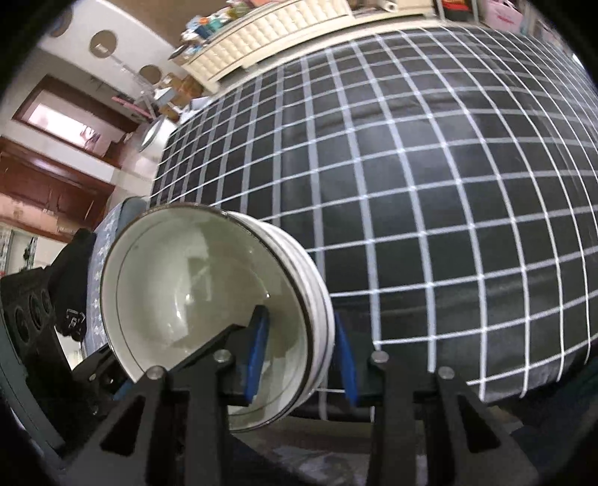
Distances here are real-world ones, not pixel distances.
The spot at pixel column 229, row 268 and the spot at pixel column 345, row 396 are 0.159 m apart.
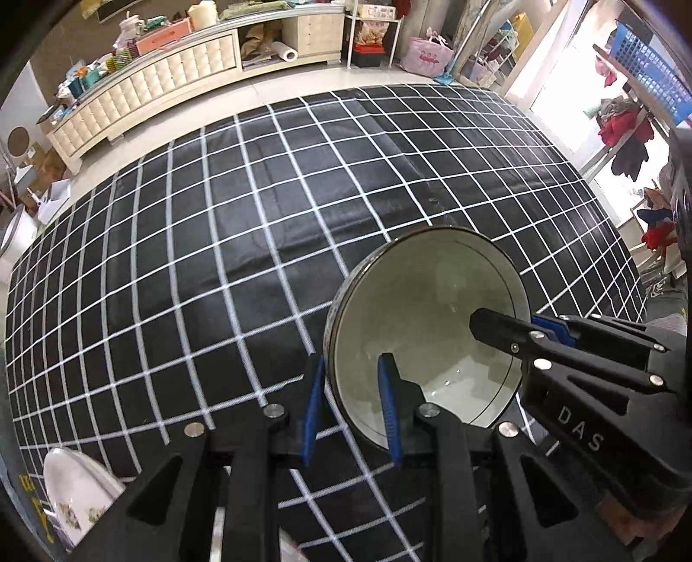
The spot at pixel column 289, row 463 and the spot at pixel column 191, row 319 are 0.179 m apart.
